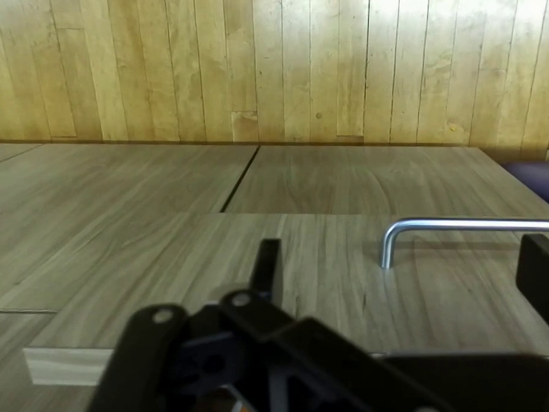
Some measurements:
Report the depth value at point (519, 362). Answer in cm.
Approx. 9.0 cm.
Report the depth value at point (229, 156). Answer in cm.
Approx. 80.9 cm.
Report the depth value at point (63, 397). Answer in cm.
Approx. 28.7 cm.
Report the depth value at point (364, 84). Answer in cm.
Approx. 89.1 cm.
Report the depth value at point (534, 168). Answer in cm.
Approx. 76.0 cm.
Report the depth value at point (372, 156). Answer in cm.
Approx. 79.0 cm.
